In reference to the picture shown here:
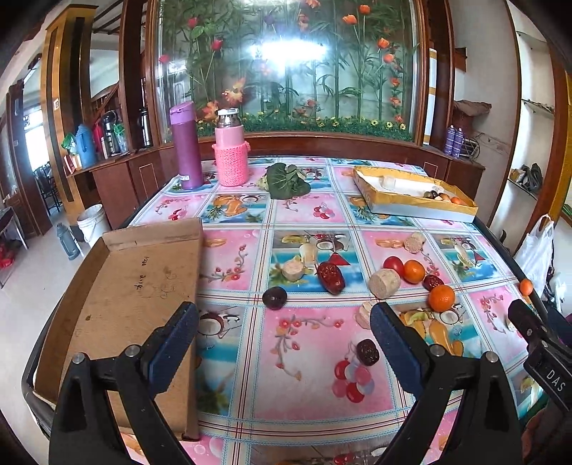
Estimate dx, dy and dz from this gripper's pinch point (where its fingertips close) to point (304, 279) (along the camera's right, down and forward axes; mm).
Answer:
(25, 15, 145)

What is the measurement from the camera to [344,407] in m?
0.145

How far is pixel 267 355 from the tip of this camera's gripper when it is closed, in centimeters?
10.0

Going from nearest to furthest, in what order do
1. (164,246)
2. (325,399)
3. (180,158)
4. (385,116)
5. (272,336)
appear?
1. (325,399)
2. (272,336)
3. (164,246)
4. (180,158)
5. (385,116)

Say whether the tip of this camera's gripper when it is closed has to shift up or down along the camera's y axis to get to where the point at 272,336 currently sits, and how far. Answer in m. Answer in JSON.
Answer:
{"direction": "down", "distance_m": 0.064}

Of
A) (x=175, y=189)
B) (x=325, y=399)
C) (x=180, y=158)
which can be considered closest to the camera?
(x=325, y=399)

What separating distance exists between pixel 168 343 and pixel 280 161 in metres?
0.613

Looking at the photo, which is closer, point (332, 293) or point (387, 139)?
point (332, 293)

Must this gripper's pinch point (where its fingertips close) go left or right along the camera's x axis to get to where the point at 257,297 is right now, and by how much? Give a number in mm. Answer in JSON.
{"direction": "left", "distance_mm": 33}

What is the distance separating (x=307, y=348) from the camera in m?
0.199

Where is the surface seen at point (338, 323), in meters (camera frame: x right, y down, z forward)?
(0.057, 0.090, 0.221)

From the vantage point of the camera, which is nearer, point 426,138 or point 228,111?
point 228,111

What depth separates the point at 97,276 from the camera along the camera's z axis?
26.2 centimetres

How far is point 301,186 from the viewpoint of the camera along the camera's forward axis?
49.1 cm

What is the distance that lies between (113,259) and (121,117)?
1.586 metres

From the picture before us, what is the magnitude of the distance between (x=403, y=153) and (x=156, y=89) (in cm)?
174.4

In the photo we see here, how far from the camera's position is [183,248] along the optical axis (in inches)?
12.59

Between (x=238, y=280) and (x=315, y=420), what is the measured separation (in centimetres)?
19.0

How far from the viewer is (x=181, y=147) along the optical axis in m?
0.457

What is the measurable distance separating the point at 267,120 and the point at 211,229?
1.173m

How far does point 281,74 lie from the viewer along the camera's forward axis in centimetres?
107.8

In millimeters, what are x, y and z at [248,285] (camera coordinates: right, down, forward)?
(-45, 57, 268)

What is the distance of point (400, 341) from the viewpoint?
7.2 centimetres

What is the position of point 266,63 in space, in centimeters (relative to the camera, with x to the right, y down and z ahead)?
(-11.5, -108.7, 102.0)

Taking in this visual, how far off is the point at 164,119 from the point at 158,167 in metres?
0.354

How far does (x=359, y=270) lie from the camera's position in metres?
0.286

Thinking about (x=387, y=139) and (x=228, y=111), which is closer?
(x=228, y=111)
